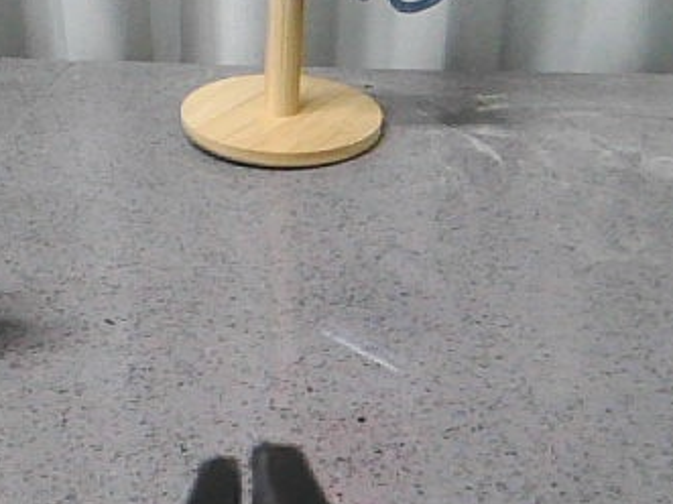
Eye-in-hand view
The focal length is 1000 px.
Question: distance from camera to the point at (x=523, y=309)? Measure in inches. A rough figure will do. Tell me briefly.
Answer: Estimated at 18 in.

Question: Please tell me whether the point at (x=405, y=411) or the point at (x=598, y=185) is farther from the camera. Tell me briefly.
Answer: Probably the point at (x=598, y=185).

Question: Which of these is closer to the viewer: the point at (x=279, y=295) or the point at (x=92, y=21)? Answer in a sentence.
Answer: The closer one is the point at (x=279, y=295).

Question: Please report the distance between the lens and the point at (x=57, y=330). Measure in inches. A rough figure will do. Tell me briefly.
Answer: 17 in from the camera.

